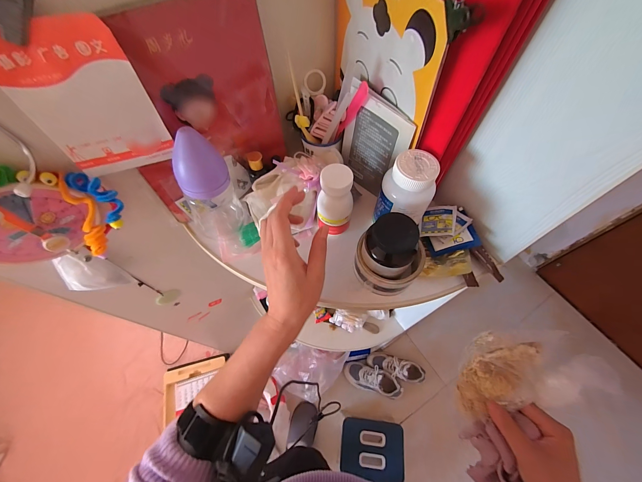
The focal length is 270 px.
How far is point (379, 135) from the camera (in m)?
0.38
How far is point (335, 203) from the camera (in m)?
0.34
